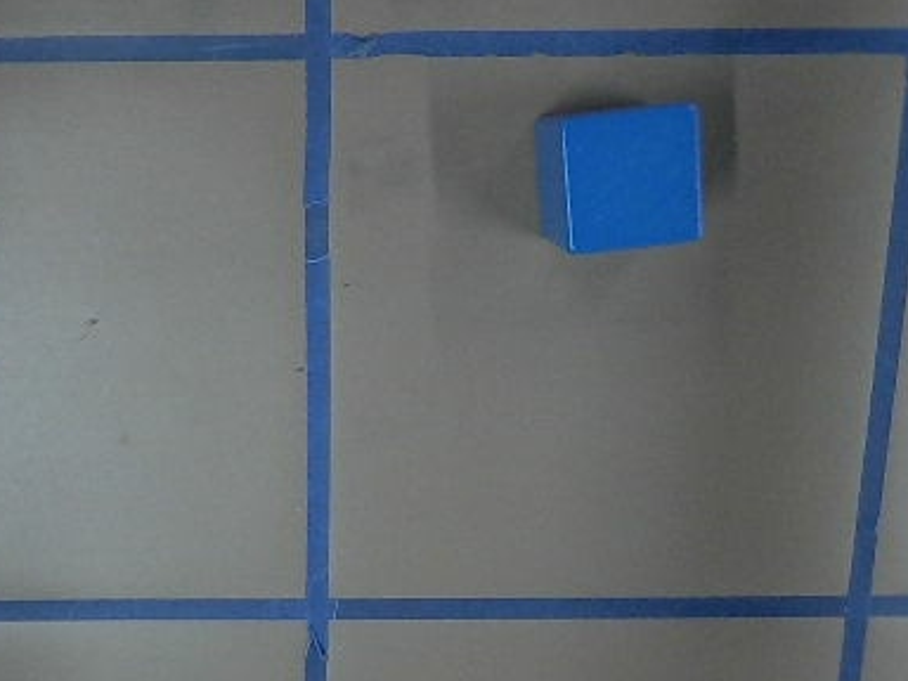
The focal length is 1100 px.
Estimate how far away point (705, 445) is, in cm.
46.5
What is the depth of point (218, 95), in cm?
43.2
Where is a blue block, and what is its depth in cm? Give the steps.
Pixel: (620, 171)
Edge pixels: (541, 186), (701, 173)
Apparent size = √((701 - 541)² + (186 - 173)²) = 161 px
Real size ≈ 5.7 cm
Depth = focal length · real size / apparent size = 1100 · 5.7 / 161 = 38.9 cm
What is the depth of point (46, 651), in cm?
48.8
